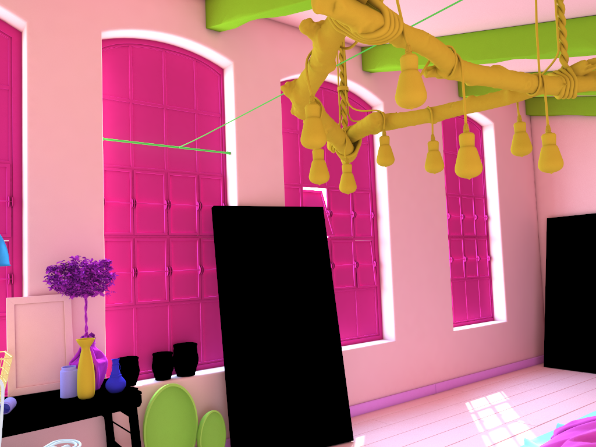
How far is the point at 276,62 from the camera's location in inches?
207

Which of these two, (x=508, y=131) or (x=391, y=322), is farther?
(x=508, y=131)

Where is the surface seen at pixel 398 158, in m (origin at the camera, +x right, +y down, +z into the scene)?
(1.22, -0.86, 6.25)

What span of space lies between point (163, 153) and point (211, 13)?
1351 millimetres

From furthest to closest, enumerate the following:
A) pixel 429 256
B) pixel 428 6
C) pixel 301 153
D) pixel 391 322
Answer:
pixel 429 256 > pixel 391 322 > pixel 301 153 > pixel 428 6

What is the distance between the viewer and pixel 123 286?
4.36 m

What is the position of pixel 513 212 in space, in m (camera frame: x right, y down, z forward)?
(3.20, -0.26, 7.69)

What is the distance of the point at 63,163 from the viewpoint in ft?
13.0

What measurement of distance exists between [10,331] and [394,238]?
4.06 metres

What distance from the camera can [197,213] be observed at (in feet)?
15.8

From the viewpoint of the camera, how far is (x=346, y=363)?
550 cm

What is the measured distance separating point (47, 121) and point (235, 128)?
1649 mm

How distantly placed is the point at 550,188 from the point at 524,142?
6037mm

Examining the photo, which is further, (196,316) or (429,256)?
(429,256)

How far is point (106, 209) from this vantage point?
4329 millimetres

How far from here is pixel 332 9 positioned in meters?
1.52

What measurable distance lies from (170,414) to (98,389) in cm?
82

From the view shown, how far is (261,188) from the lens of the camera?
5019 mm

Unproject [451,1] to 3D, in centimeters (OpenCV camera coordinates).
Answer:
(120, -178, 404)

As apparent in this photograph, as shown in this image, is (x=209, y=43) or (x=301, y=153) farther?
(x=301, y=153)

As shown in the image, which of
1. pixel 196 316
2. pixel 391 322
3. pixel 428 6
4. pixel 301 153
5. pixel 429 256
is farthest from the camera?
pixel 429 256

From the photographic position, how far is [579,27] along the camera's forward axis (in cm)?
404

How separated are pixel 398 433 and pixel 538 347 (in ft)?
13.1
